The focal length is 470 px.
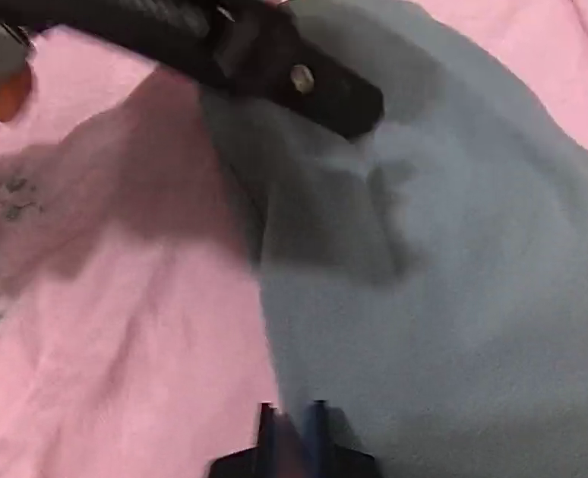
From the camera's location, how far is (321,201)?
16.1cm

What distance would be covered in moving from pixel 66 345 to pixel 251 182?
0.286ft

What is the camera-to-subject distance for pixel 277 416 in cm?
11.8

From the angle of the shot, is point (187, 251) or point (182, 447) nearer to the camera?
point (182, 447)

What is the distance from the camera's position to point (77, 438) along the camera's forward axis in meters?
0.11

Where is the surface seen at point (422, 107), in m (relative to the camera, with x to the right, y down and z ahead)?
(0.052, -0.055, 0.182)

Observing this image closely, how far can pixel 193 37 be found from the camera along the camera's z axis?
80mm

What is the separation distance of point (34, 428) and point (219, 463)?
0.07 m

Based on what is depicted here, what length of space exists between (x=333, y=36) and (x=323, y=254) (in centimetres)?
11.2

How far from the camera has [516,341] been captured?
0.408 feet

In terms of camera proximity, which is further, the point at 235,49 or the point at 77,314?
the point at 77,314

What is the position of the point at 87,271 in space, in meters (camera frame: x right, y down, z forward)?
(-0.071, 0.010, 0.151)

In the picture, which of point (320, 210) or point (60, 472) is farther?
point (320, 210)

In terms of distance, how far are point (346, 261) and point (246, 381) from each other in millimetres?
49

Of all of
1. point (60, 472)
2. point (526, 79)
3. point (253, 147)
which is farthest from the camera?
point (526, 79)

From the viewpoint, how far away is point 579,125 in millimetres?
192

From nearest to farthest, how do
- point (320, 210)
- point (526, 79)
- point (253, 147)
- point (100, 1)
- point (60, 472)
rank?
1. point (100, 1)
2. point (60, 472)
3. point (320, 210)
4. point (253, 147)
5. point (526, 79)

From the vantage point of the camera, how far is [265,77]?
0.328 feet

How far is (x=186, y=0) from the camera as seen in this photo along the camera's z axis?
0.08m

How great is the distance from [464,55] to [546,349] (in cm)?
14.0

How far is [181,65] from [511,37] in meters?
0.23

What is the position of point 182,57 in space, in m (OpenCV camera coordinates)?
(-0.020, -0.034, 0.081)

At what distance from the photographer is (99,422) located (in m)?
0.12
